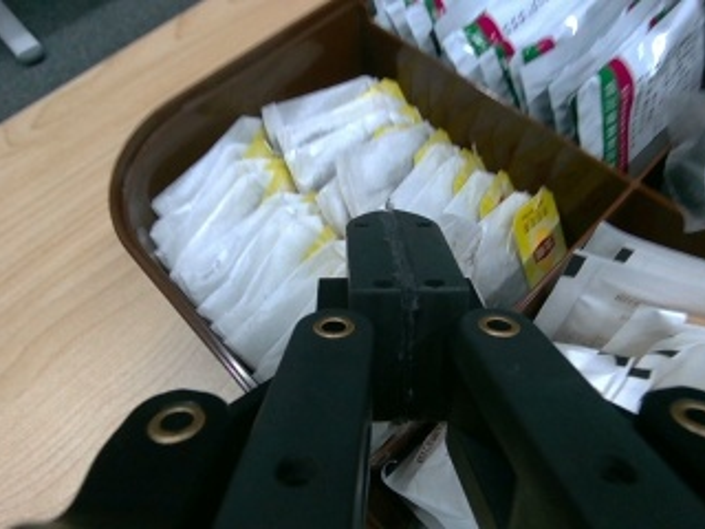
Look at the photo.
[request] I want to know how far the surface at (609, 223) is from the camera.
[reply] Close to 14.6 cm.
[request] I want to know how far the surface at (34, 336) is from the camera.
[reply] Close to 19.3 cm.
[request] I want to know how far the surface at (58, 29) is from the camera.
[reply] Close to 143.4 cm.
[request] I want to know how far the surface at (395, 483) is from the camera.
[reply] Close to 12.8 cm.
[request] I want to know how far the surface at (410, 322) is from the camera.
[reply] Close to 8.8 cm.
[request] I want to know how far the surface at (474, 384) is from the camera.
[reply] Close to 7.2 cm.
